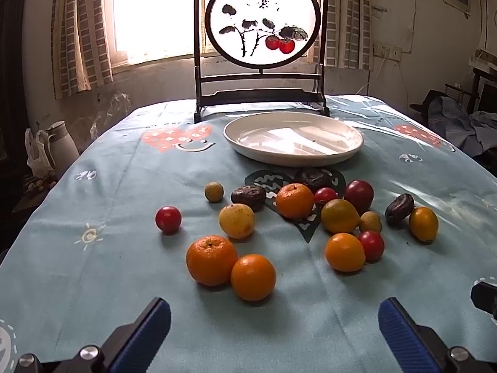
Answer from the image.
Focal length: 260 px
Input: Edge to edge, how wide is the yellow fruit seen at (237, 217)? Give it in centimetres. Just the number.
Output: 3.7
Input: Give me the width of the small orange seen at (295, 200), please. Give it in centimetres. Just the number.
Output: 4.5
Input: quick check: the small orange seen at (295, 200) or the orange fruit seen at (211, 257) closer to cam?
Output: orange fruit
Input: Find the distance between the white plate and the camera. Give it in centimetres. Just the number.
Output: 48.7
